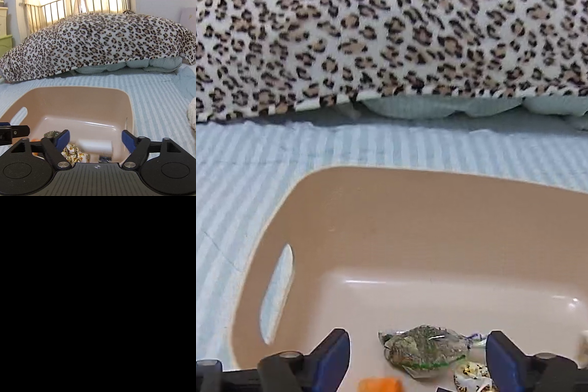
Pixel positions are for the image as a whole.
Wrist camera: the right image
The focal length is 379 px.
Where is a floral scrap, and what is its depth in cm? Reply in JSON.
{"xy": [481, 390], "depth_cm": 25.5}
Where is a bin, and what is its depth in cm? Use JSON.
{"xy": [469, 225], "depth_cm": 31.4}
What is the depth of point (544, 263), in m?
0.337
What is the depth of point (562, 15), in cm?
48.5
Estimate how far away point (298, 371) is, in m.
0.095
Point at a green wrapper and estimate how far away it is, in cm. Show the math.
Location: (423, 346)
Endpoints: (429, 325), (437, 375)
Apparent span = √((437 − 429)² + (375 − 325)²) = 51 px
Physical span ≈ 3.8 cm
Depth = focal length × physical span / apparent span = 379 × 3.8 / 51 = 28.2 cm
